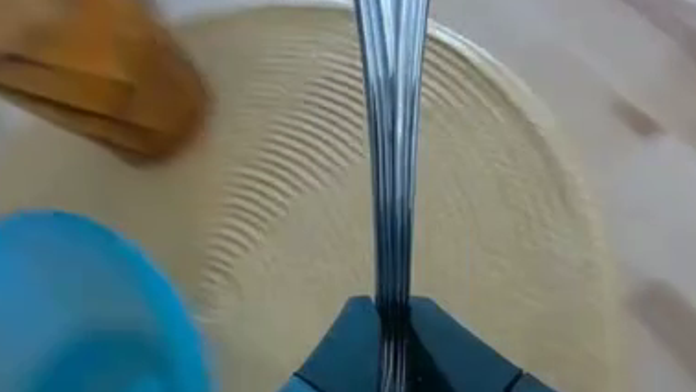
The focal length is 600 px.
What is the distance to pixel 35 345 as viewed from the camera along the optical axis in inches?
10.97

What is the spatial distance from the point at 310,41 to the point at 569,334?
195 mm

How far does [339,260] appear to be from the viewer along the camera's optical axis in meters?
0.266

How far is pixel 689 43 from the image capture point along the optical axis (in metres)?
0.259

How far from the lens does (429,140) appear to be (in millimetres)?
276

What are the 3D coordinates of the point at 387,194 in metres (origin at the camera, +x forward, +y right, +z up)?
(0.095, 0.006, 0.000)

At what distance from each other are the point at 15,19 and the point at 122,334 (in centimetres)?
14.1

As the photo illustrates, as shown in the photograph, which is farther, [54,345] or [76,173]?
[76,173]

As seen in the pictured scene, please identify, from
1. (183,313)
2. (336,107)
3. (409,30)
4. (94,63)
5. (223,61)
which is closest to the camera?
(409,30)

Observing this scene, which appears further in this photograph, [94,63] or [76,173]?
[76,173]

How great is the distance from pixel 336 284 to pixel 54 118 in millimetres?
145

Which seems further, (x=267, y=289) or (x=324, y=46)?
(x=324, y=46)

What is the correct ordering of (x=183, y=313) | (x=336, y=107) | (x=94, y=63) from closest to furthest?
(x=183, y=313) < (x=94, y=63) < (x=336, y=107)

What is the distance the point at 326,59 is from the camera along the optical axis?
1.026 ft

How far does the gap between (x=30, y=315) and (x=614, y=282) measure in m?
0.255

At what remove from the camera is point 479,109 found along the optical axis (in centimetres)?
27.4

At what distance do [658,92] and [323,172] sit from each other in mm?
150

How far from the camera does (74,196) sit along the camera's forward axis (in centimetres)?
33.0

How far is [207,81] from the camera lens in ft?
1.083

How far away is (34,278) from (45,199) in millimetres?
83

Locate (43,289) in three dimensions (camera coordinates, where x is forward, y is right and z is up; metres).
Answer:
(0.269, -0.139, -0.043)

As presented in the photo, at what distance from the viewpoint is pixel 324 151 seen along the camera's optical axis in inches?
11.45

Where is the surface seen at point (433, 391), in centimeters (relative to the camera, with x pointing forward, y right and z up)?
(8.0, 1.2, -2.7)
